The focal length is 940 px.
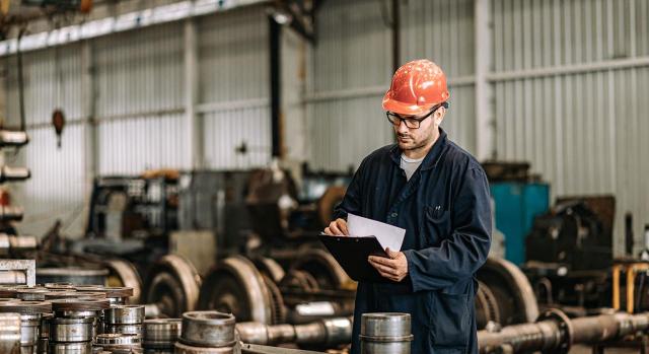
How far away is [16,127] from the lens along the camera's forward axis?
21.5 metres

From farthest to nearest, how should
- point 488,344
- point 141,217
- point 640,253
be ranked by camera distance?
point 141,217
point 640,253
point 488,344

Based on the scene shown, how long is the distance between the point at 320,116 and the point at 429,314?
12565 millimetres

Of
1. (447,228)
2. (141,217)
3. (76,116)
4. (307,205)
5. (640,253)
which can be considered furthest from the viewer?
(76,116)

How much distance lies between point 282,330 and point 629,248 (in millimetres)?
5897

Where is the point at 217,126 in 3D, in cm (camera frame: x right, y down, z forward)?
(-196, -93, 1727)

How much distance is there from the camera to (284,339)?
5520mm

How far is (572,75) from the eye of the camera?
488 inches

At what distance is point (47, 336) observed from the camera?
258cm

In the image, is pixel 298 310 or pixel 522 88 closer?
pixel 298 310

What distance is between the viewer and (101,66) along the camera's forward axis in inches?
787

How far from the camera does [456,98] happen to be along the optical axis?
1362cm

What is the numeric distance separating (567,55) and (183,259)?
6.70 meters

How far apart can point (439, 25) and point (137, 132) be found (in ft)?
24.9

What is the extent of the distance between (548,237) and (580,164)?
2.73 m

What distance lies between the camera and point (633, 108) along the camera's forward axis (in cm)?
1179

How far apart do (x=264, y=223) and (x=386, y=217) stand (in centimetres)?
878

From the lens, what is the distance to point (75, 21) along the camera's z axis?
18375 mm

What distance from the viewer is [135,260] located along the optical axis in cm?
1313

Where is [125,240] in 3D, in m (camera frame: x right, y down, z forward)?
(-2.79, 0.89, 13.17)

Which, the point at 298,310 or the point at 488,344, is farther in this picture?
the point at 298,310

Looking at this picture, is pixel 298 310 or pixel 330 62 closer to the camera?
pixel 298 310

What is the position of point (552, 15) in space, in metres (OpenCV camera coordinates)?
(3.03, -2.15, 12.53)
